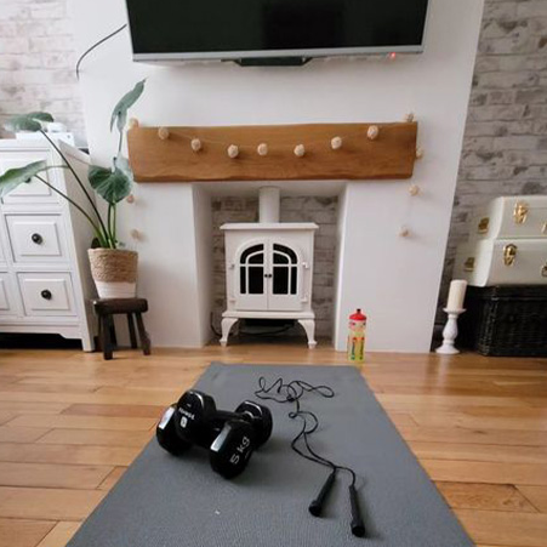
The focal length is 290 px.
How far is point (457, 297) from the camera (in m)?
1.416
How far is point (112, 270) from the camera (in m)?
1.272
